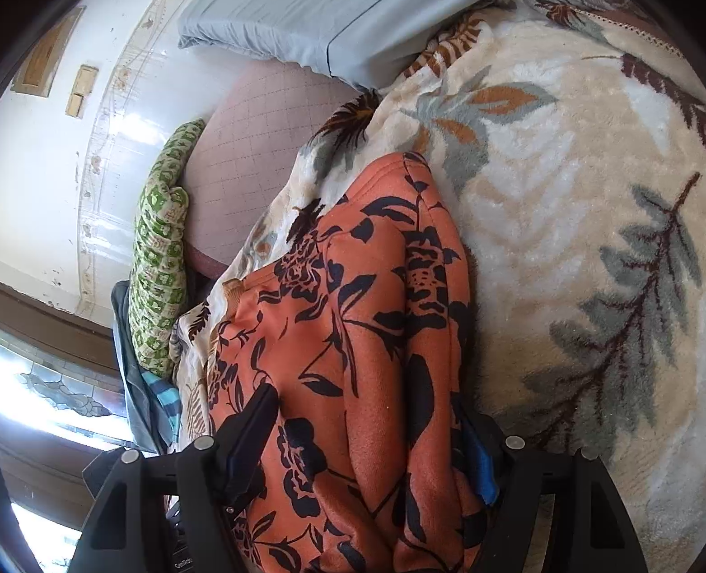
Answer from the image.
I want to know how far the spot at pixel (228, 151) is from the spot at pixel (424, 314). Use metres. Just the number.
Answer:
0.456
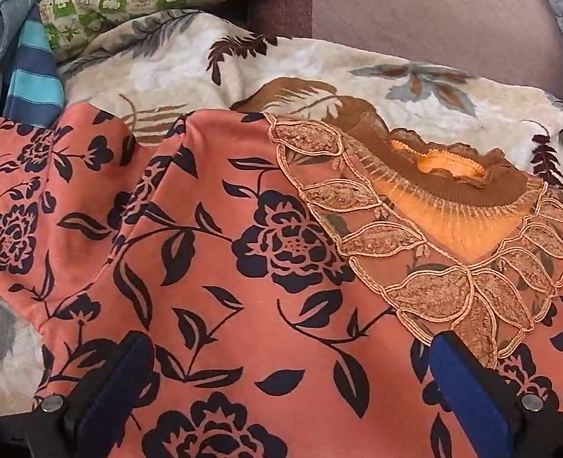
I want to know how far the spot at pixel (417, 372) is from the spot at pixel (52, 208). Use metres. Just the number.
Answer:
0.243
